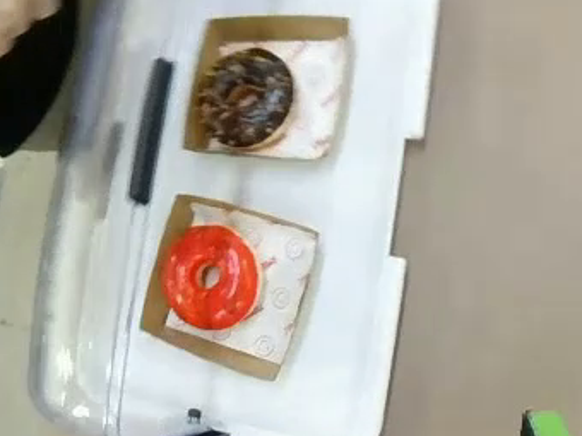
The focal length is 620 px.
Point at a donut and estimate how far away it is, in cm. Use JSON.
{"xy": [213, 279], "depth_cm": 54.6}
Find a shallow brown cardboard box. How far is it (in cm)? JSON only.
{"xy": [154, 312], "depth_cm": 54.8}
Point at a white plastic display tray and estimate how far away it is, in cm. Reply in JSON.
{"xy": [319, 416], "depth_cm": 51.9}
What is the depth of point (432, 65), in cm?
51.4
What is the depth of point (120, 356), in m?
0.394
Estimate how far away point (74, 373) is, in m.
0.406
